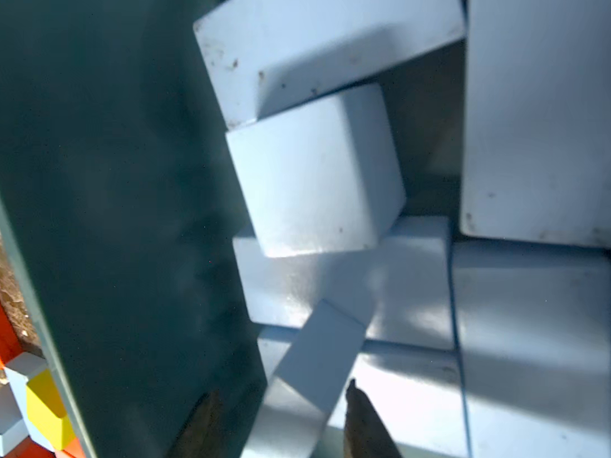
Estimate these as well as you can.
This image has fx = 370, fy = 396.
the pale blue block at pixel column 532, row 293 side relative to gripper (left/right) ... right
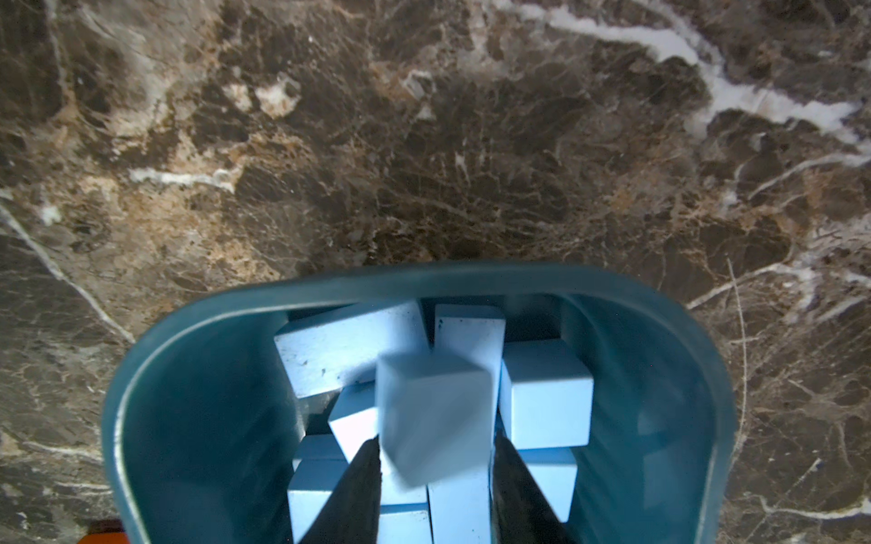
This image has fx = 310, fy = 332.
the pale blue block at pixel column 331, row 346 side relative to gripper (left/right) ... left
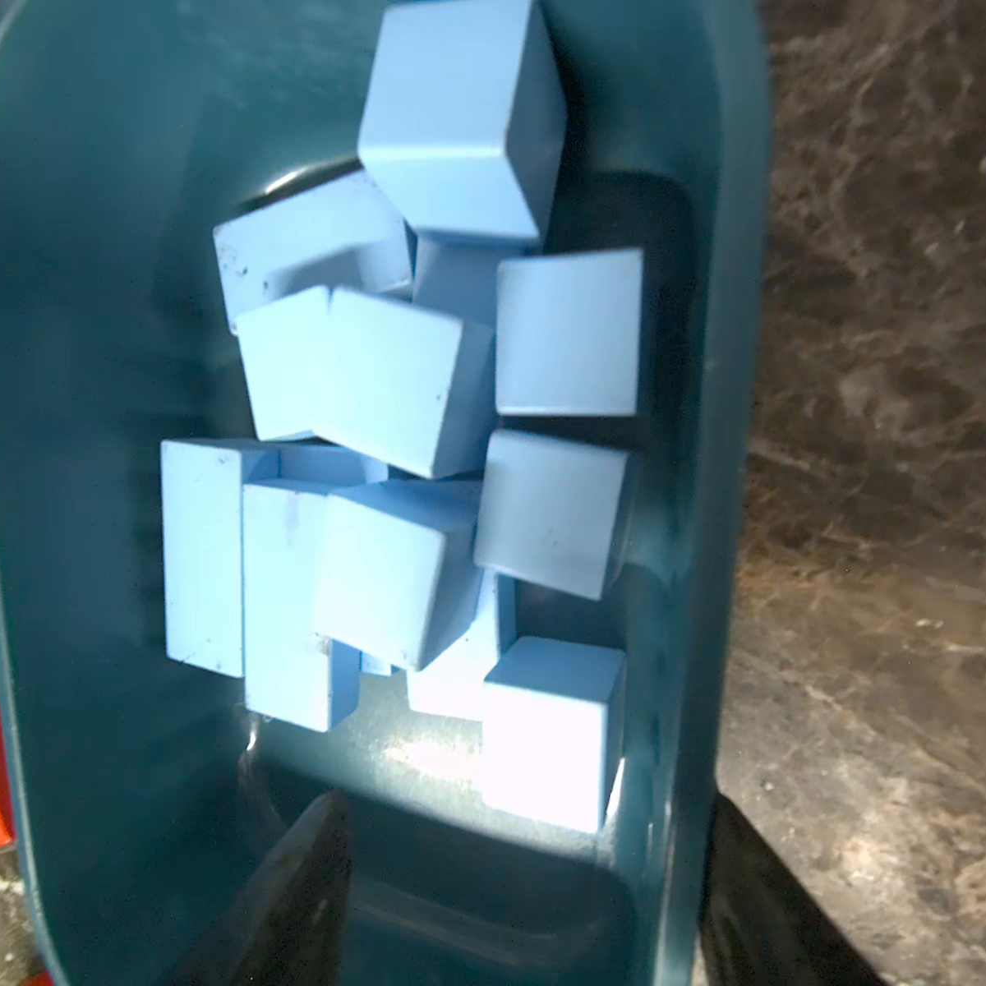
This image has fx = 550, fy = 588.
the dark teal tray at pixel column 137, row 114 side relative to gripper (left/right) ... left
